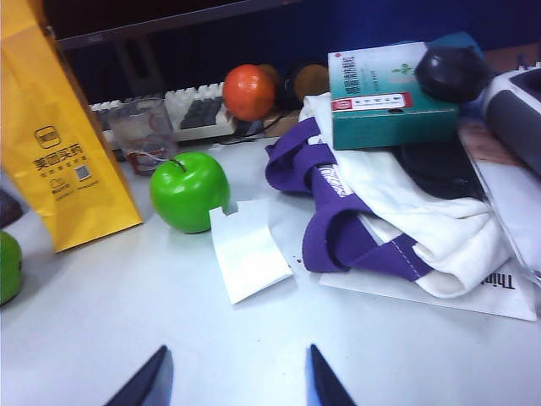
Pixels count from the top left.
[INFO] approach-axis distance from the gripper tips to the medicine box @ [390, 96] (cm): 29.6
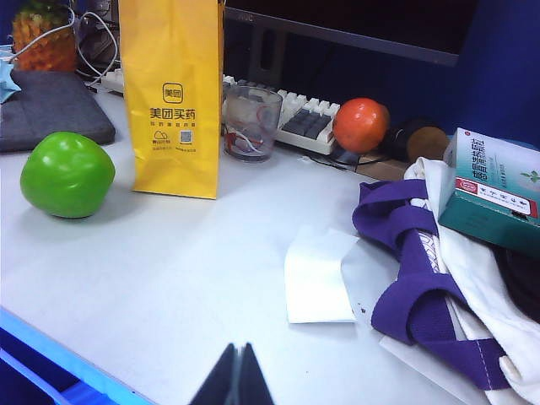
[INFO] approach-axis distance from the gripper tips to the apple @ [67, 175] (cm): 23.7
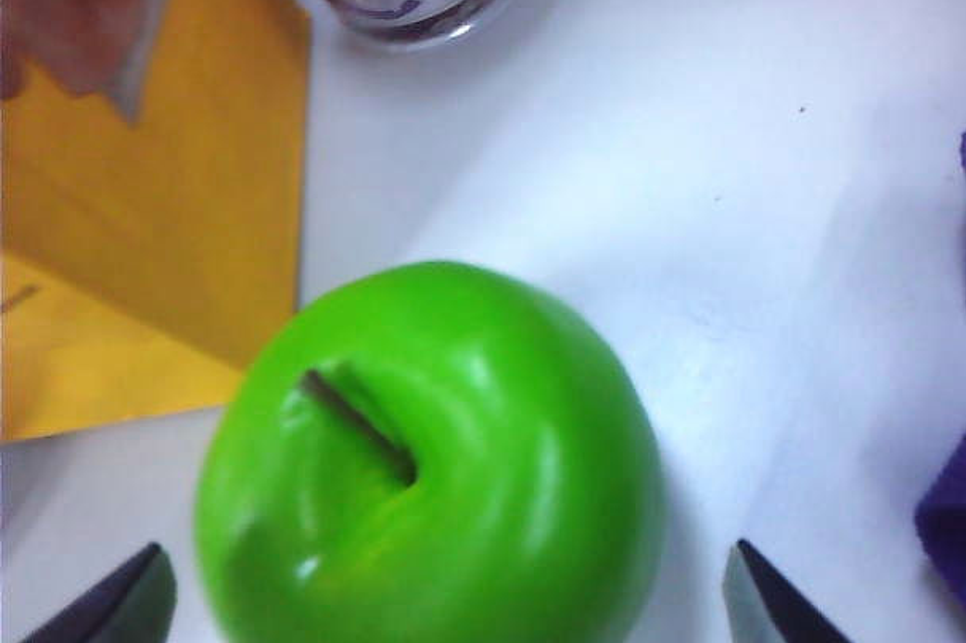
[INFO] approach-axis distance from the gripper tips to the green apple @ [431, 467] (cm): 1.5
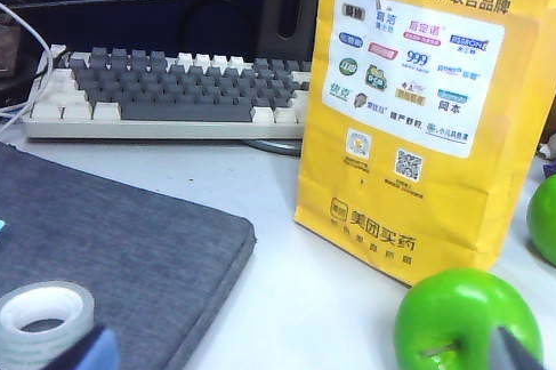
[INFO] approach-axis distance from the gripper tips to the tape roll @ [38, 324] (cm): 11.5
